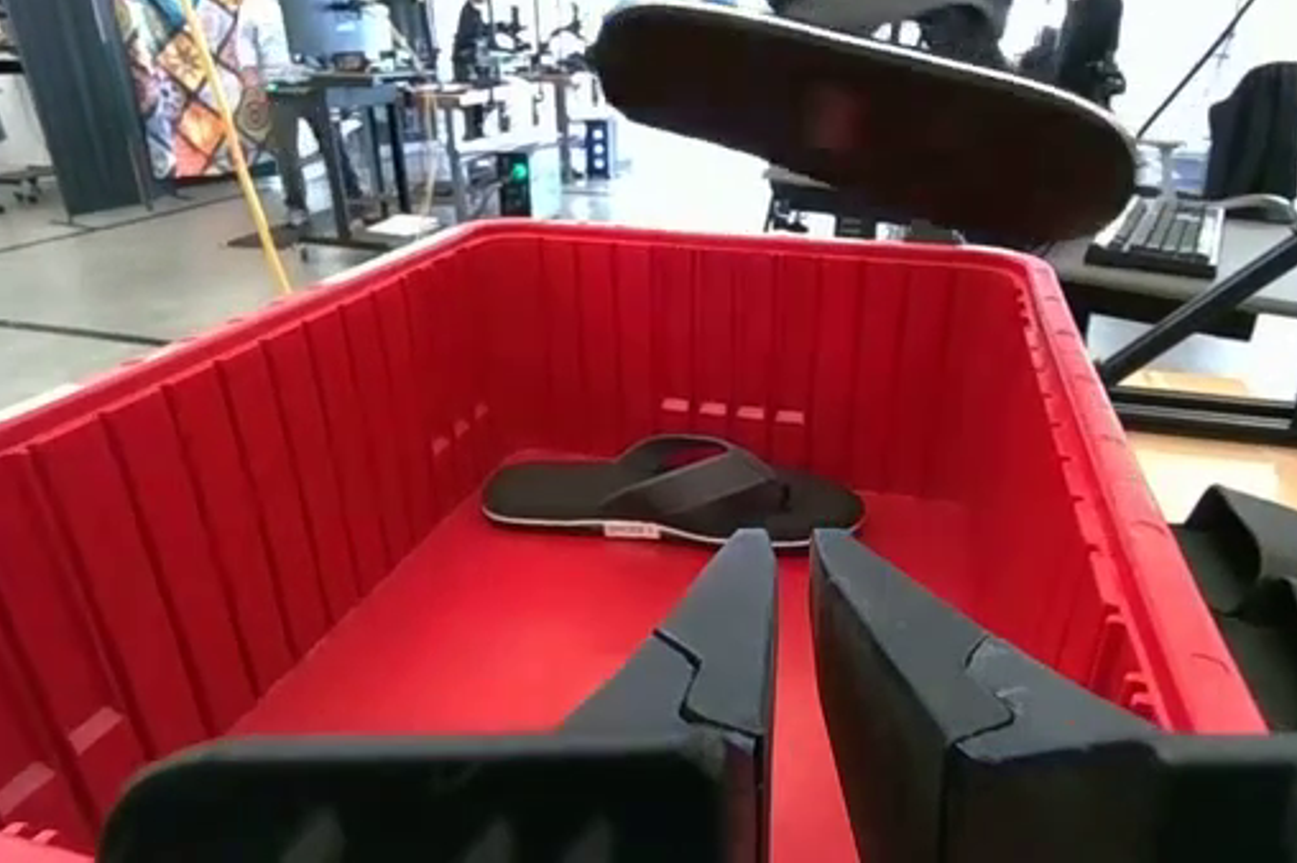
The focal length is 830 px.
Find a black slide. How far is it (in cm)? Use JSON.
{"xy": [688, 488], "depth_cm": 57.4}
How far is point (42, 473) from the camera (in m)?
0.33
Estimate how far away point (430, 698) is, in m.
0.45
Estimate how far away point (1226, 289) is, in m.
0.75
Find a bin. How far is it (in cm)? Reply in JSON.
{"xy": [205, 560], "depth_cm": 40.6}
